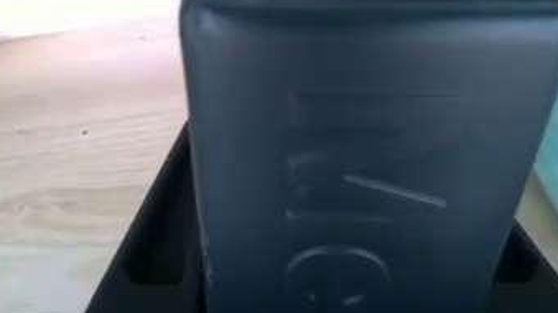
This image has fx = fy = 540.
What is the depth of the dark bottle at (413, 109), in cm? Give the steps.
Physical size ≈ 3.7 cm
Endpoints: (190, 109), (550, 109)
Size in the image = 550 - 190 = 360 px
Distance = focal length · physical size / size in the image = 540 · 3.7 / 360 = 5.5 cm
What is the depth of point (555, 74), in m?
0.05
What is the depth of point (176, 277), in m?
0.08
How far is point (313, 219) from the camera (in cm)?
6.3
